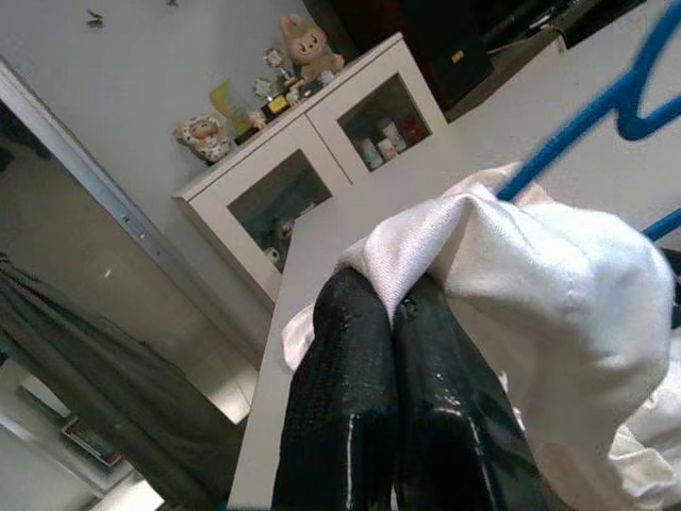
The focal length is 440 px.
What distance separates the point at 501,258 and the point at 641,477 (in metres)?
0.158

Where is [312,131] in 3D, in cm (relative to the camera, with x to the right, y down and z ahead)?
(-7.6, -31.6, 110.2)

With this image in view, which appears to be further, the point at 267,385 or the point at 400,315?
the point at 267,385

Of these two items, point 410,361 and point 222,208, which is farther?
point 222,208

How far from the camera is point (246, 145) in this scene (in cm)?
110.0

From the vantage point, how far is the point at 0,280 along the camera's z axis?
3.528 feet

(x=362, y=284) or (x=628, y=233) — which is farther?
(x=628, y=233)

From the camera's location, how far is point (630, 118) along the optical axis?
0.126m

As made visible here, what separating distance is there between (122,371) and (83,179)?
1.924ft

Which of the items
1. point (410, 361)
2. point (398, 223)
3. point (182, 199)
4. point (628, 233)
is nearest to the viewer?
point (410, 361)

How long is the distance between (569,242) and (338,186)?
106.4 cm

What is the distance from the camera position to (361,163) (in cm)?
116.8

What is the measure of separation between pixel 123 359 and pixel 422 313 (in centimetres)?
131.6

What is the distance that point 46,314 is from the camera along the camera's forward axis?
111.0 centimetres

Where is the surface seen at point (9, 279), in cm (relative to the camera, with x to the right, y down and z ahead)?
(-84.1, 6.2, 108.3)

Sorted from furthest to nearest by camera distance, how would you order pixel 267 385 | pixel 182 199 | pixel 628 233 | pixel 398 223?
pixel 182 199 → pixel 267 385 → pixel 628 233 → pixel 398 223

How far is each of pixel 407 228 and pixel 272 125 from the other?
1.076 m

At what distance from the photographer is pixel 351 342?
0.214ft

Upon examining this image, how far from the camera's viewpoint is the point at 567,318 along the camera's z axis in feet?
0.319

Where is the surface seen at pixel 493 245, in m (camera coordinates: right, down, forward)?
(0.031, -0.002, 0.088)

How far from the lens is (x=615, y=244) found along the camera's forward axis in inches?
4.47

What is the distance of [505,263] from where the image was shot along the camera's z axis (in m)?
0.089

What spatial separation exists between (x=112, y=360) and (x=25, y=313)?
24.2 cm
